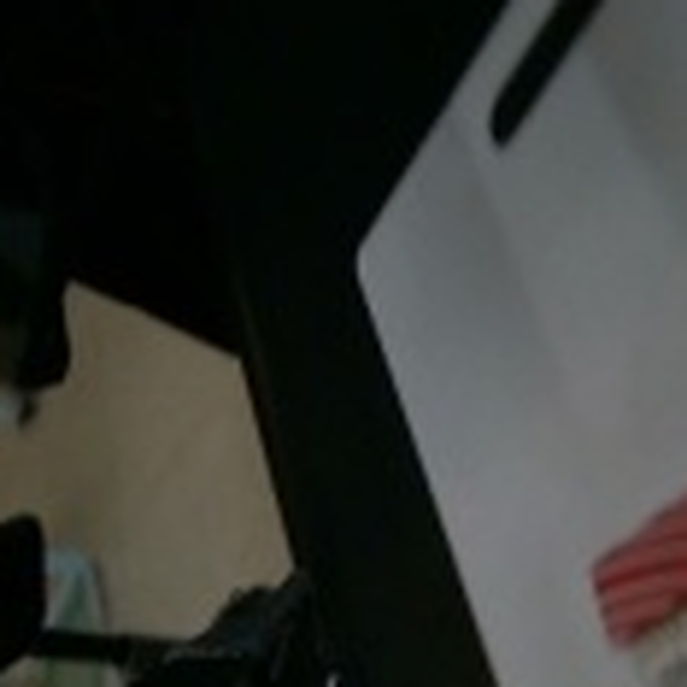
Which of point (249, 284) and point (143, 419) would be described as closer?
point (249, 284)

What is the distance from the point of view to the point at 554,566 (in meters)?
0.365

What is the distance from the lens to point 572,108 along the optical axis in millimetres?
392

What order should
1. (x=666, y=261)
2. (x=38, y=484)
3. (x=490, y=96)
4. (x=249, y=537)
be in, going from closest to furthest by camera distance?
(x=666, y=261) → (x=490, y=96) → (x=249, y=537) → (x=38, y=484)

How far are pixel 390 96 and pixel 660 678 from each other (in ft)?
0.870

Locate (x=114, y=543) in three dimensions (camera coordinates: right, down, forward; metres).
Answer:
(-0.450, 0.300, 1.894)

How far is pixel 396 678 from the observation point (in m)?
0.428

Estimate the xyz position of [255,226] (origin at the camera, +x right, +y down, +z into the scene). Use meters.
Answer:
(-0.051, -0.051, 0.573)

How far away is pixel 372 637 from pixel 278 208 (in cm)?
20.4

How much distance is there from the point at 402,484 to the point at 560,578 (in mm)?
103

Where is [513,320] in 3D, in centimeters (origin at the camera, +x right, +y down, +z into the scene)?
(7.4, -0.8, 40.0)

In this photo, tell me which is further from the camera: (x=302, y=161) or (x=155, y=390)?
(x=155, y=390)

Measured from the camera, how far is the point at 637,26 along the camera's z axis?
37.3cm

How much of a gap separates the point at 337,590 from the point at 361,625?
2.4 centimetres

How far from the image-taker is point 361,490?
0.466 m

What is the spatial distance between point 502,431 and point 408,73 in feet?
0.519

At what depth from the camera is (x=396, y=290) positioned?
1.516ft

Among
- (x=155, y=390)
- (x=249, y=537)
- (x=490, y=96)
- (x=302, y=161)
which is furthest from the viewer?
(x=155, y=390)

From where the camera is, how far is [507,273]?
40.6 cm

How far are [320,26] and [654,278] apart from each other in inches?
10.34

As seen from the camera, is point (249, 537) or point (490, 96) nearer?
point (490, 96)

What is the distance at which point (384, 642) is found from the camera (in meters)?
0.437

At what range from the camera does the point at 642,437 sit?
0.343 metres
